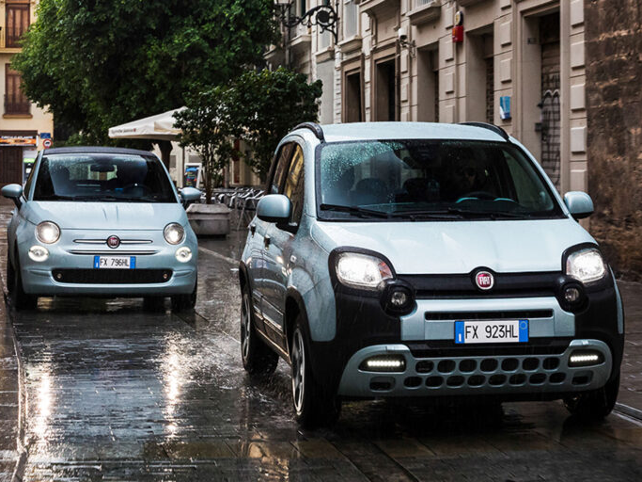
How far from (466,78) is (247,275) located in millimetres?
14230

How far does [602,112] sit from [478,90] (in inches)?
248

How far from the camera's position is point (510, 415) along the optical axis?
6.89m

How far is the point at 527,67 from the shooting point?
62.7 ft

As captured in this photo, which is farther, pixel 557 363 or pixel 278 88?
pixel 278 88

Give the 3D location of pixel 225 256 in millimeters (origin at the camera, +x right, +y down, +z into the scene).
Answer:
(-1555, 252, 20445)

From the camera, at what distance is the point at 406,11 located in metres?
25.7

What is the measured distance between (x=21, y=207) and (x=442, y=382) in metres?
7.96

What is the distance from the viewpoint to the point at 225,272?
1716cm

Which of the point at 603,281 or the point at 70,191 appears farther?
the point at 70,191

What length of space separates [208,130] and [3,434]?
20154 mm

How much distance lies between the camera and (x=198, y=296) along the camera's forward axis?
13905 mm

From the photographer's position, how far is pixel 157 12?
3662 centimetres

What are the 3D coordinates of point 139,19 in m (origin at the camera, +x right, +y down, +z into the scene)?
(-5.20, -6.34, 36.12)

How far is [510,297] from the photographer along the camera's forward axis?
19.9 ft

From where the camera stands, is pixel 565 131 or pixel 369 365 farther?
pixel 565 131

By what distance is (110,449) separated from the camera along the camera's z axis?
5966 mm

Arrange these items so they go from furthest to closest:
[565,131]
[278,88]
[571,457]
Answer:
[278,88]
[565,131]
[571,457]

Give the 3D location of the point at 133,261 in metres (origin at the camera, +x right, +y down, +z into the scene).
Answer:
(-1.79, 0.19, 11.99)

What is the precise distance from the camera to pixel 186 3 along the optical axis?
122ft

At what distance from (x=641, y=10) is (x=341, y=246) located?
939 cm

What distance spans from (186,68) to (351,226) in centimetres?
3120

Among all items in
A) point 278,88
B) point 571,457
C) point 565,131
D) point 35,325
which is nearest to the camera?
point 571,457
